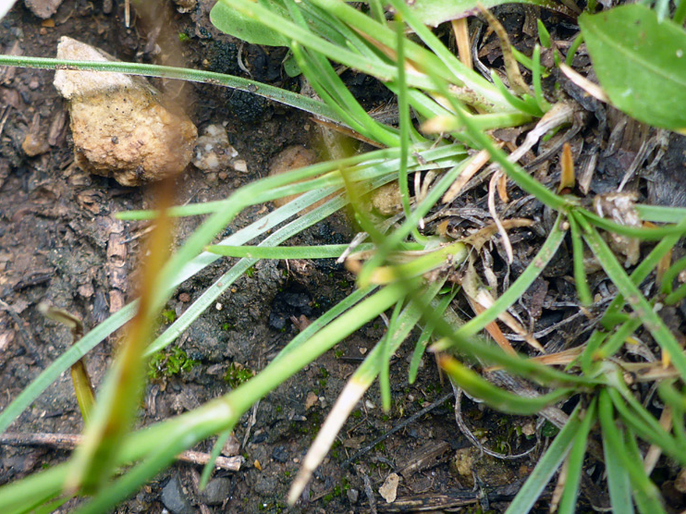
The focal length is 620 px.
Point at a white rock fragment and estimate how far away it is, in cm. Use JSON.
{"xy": [121, 121], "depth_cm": 9.7}
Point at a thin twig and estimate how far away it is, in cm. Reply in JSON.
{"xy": [77, 441], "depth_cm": 9.0}
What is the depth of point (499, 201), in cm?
8.2
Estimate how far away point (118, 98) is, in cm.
9.8
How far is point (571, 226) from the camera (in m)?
0.075
